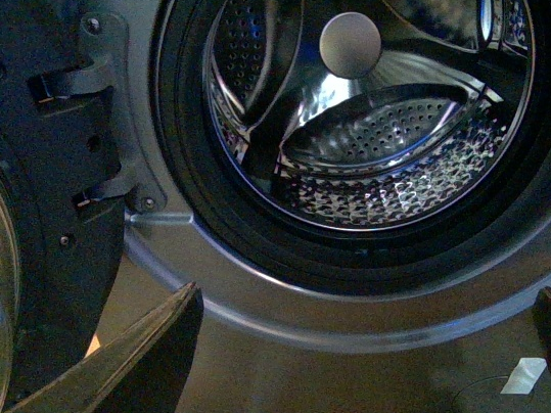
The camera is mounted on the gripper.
> Report the distance the dark rubber seal @ (337, 262) lies ahead of the fingertips along the gripper's heading. I need it in cm.
about 29.3 cm
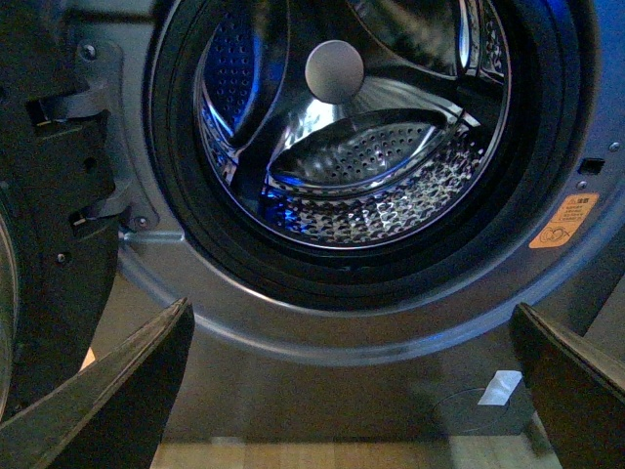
> Report the distance the washing machine @ (322, 342) lies ahead of the fingertips along the gripper's heading. I need it in cm.
about 26.2 cm
